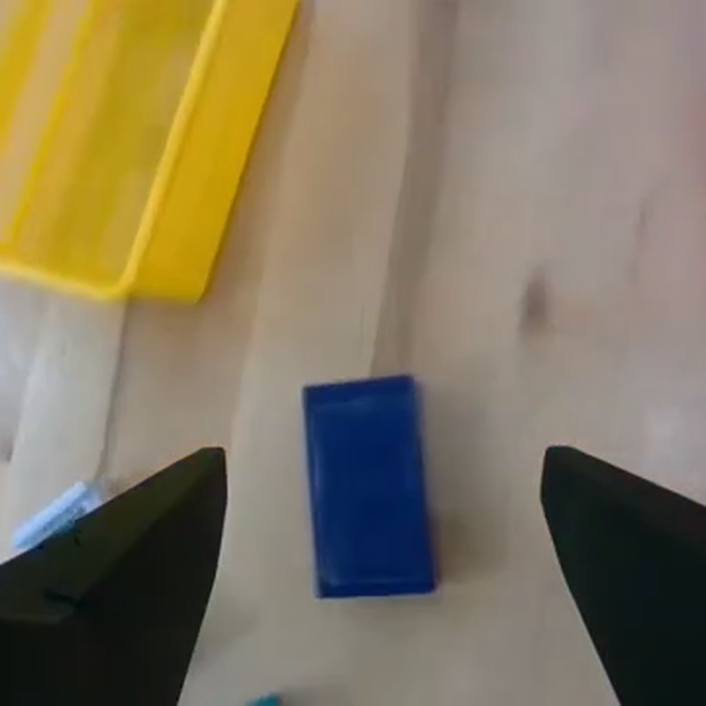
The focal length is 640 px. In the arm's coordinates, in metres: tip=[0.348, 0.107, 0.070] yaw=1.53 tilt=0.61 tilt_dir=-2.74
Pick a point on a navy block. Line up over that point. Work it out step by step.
Navy block: at (367, 487)
Going straight down, the gripper lands at: (445, 475)
Error right in the image: about -0.019 m
Error up in the image: about -0.004 m
Image right, in the arm's axes = (cos(yaw), sin(yaw)) = (cos(1.53), sin(1.53)) = (0.041, 0.999)
Image up, in the arm's axes = (-sin(yaw), cos(yaw)) = (-0.999, 0.041)
Move = error right * image right + error up * image up = -0.019 * (0.041, 0.999) + (-0.004) * (-0.999, 0.041) = (0.003, -0.019) m
Goal = tip + move = (0.348, 0.107) + (0.003, -0.019) = (0.351, 0.088) m
Distance to move = sqrt(0.003^2 + (-0.019)^2) = 0.019 m
Lined up before moving (within 0.02 m)? 0.019 < 0.02, so yes
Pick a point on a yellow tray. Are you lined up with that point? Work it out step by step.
Yellow tray: at (71, 136)
Going straight down, the gripper lands at: (445, 475)
Error right in the image: about -0.137 m
Error up in the image: about 0.128 m
Image right, in the arm's axes = (cos(yaw), sin(yaw)) = (cos(1.53), sin(1.53)) = (0.041, 0.999)
Image up, in the arm's axes = (-sin(yaw), cos(yaw)) = (-0.999, 0.041)
Move = error right * image right + error up * image up = -0.137 * (0.041, 0.999) + 0.128 * (-0.999, 0.041) = (-0.133, -0.132) m
Goal = tip + move = (0.348, 0.107) + (-0.133, -0.132) = (0.215, -0.025) m
Distance to move = sqrt((-0.133)^2 + (-0.132)^2) = 0.187 m
Lined up (within 0.02 m)? 0.187 >= 0.02, so no
